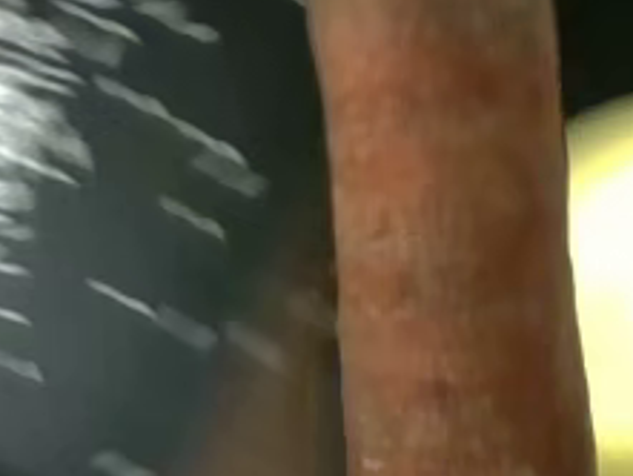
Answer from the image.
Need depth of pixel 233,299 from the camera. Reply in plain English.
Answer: Depth: 237 mm.
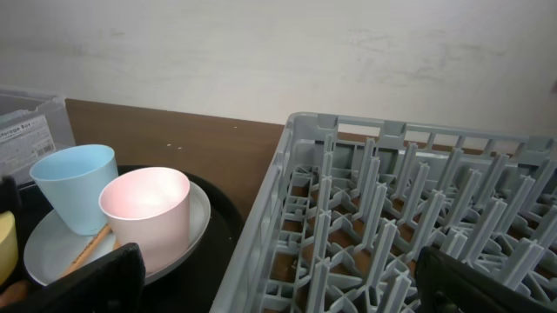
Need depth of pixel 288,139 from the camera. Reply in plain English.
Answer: Depth: 355 mm.
